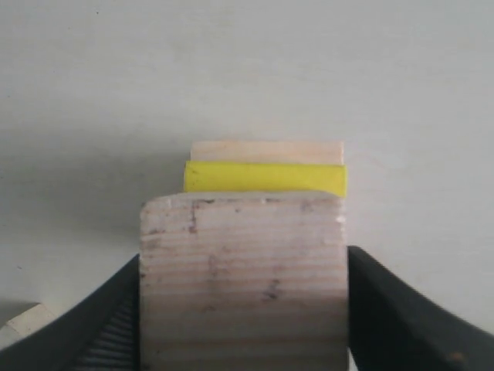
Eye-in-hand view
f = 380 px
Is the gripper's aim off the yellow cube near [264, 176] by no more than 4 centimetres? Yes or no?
Yes
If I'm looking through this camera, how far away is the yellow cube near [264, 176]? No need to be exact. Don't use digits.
Fourteen centimetres
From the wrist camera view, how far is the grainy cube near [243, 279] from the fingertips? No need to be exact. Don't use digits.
Three centimetres
